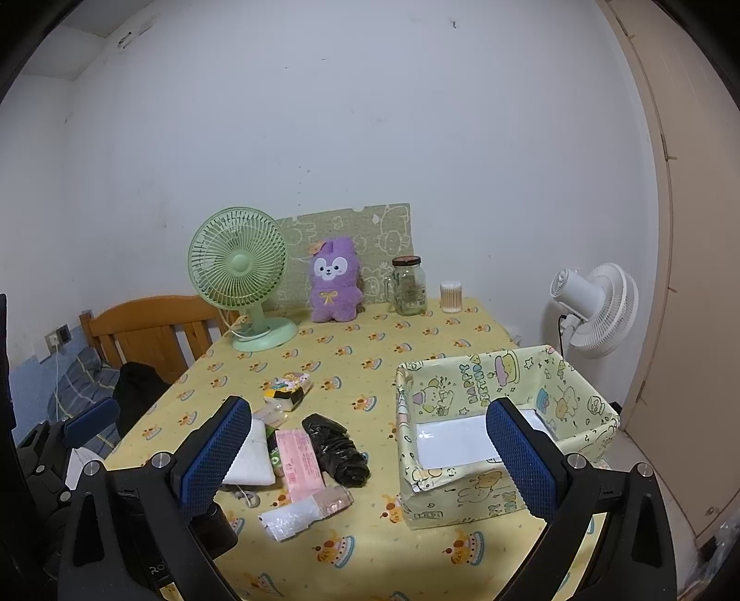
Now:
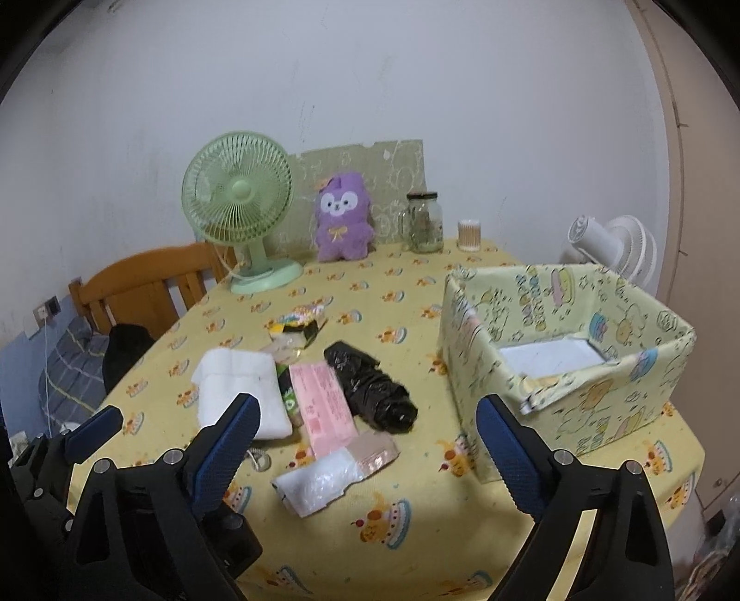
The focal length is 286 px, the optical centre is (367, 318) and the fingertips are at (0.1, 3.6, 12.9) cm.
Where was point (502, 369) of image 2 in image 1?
[404, 460]
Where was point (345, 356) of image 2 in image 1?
[317, 427]
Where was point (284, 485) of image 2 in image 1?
[267, 518]
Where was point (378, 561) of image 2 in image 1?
[327, 575]
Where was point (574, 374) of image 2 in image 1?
[456, 468]
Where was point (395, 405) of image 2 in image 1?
[350, 468]
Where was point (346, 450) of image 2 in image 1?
[312, 497]
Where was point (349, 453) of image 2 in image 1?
[314, 500]
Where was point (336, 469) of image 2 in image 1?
[303, 510]
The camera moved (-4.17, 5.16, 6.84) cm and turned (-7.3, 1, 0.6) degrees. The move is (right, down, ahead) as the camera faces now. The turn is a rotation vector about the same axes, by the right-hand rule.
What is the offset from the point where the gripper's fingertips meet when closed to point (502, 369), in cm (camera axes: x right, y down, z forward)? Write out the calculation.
Same point in image 1: (404, 460)
Lens distortion: small
With the camera's turn undone = (404, 460) rotated by (7.3, -1, -0.6) degrees = (398, 416)
Shift in x = 398 - 502 = -104 px
Pixels from centre = 398 - 367 = 31 px
Depth = (focal length * move right - pixels from centre * move ahead) / shift = (286 * (-4.17) - 31 * 6.84) / (-104) = (-1192.62 - 212.04) / (-104) = -1404.66 / (-104) = 13.5 cm
Right of the camera ~ 7.0 cm
Down from the camera ~ 2.6 cm
From the fingertips = (right, down, depth) - fingertips = (7.0, 2.6, 13.5) - (0.1, 3.6, 12.9) = (6.9, -1.0, 0.6) cm
Between the fingers? no
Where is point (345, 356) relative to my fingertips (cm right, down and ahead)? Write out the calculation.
Same point in image 1: (317, 427)
Lens distortion: too large to triangulate
Depth by eye ~ 25.1 cm
Right of the camera = (x - centre x) * depth / focal length = (345 - 367) * 25.1 / 286 = -1.9 cm
Down from the camera = (y - centre y) * depth / focal length = (356 - 318) * 25.1 / 286 = 3.3 cm
From the fingertips = (right, down, depth) - fingertips = (-1.9, 3.3, 25.1) - (0.1, 3.6, 12.9) = (-2.0, -0.3, 12.2) cm
Between the fingers? no
